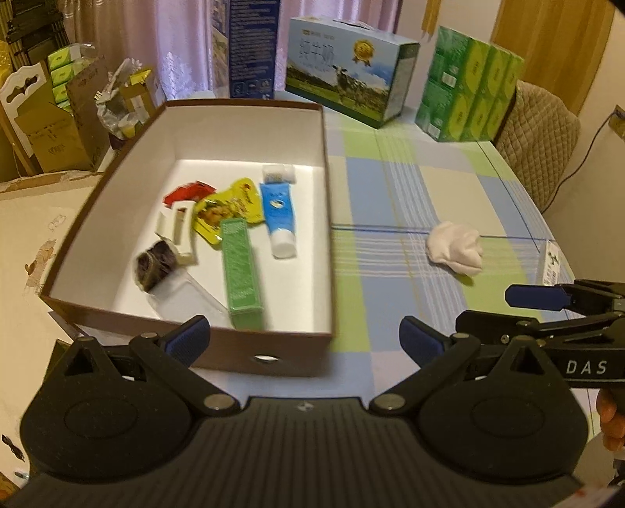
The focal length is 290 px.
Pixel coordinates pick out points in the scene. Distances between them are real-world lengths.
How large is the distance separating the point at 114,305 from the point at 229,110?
31.6cm

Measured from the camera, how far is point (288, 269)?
0.351 metres

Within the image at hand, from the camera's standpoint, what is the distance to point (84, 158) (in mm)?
840

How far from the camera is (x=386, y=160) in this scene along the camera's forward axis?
20.41 inches

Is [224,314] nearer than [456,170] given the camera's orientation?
Yes

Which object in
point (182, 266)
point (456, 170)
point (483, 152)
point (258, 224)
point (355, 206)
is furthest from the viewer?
point (483, 152)

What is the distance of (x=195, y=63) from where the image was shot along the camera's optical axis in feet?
4.183

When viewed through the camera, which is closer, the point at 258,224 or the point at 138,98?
the point at 258,224

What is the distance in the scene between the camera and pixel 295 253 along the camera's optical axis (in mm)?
359

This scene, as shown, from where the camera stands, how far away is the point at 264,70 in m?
0.468

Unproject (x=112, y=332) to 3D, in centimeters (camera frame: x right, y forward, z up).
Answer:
(-16.1, 19.7, -7.1)

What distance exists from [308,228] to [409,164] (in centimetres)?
26.8

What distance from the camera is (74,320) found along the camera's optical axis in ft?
0.621

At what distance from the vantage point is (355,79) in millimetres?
539

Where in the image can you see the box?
(326,219)

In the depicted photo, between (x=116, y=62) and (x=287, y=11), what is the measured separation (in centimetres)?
99.7

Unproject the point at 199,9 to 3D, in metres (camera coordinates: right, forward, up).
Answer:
(-0.539, 1.028, 1.201)

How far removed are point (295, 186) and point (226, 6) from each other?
349mm
